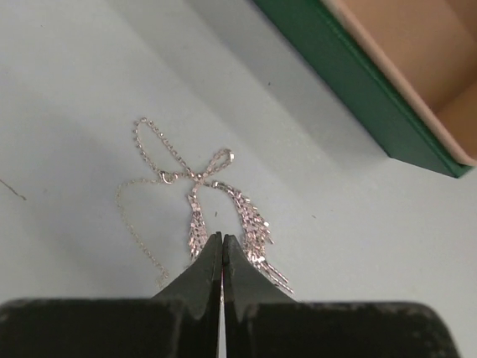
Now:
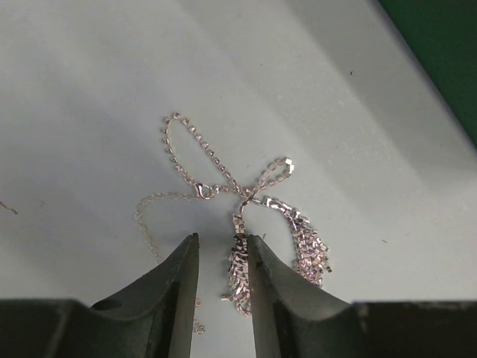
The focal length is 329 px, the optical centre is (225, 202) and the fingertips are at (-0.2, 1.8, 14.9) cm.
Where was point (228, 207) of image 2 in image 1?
[185, 190]
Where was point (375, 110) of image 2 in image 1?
[291, 110]
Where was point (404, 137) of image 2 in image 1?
[317, 131]
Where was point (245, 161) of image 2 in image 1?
[196, 152]
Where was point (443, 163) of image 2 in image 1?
[350, 150]
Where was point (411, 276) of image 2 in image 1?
[340, 246]
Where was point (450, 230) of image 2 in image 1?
[366, 206]
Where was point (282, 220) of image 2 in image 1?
[229, 200]
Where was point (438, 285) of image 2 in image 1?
[364, 254]
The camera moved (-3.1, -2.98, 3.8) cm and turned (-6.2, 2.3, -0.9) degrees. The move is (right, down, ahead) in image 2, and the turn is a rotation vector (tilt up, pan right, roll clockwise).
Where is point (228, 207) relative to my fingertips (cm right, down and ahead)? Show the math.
Same point in image 1: (185, 190)
Lens distortion: small
Corrected for the turn = (185, 190) rotated by (6.2, -2.3, 0.9) degrees = (172, 153)
Parallax in x = 172 - 228 = -56 px
Pixels from centre = 172 - 225 = -53 px
Depth = (focal length * move right - pixels from centre * move ahead) / parallax = (329 * (-3.1) - (-53) * 3.8) / (-56) = (-1019.9 - (-201.4)) / (-56) = -818.5 / (-56) = 14.6 cm
Right of the camera = (x - centre x) * depth / focal length = (228 - 225) * 14.6 / 329 = 0.1 cm
Down from the camera = (y - centre y) * depth / focal length = (207 - 202) * 14.6 / 329 = 0.2 cm
From the fingertips = (right, down, depth) - fingertips = (0.1, 0.2, 14.6) - (-0.2, 1.8, 14.9) = (0.3, -1.6, -0.3) cm
Between the fingers? maybe
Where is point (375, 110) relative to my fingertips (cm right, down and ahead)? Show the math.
Same point in image 1: (291, 110)
Lens distortion: small
Corrected for the turn = (291, 110) rotated by (6.2, -2.3, 0.9) degrees = (281, 72)
Parallax in x = 281 - 375 = -94 px
Pixels from centre = 281 - 225 = 56 px
Depth = (focal length * move right - pixels from centre * move ahead) / parallax = (329 * (-3.1) - 56 * 3.8) / (-94) = (-1019.9 - 212.8) / (-94) = -1232.7 / (-94) = 13.1 cm
Right of the camera = (x - centre x) * depth / focal length = (375 - 225) * 13.1 / 329 = 6.0 cm
Down from the camera = (y - centre y) * depth / focal length = (110 - 202) * 13.1 / 329 = -3.7 cm
From the fingertips = (right, down, depth) - fingertips = (6.0, -3.7, 13.1) - (-0.2, 1.8, 14.9) = (6.2, -5.5, -1.8) cm
Between the fingers? no
